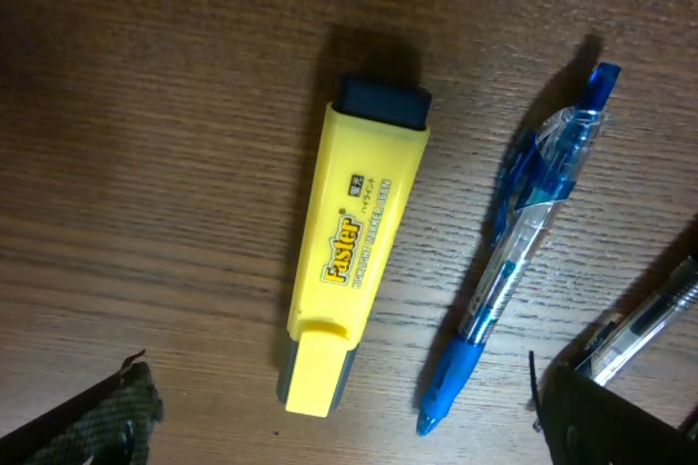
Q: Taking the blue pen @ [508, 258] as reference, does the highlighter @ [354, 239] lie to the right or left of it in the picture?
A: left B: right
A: A
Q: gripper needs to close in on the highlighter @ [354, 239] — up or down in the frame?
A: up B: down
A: A
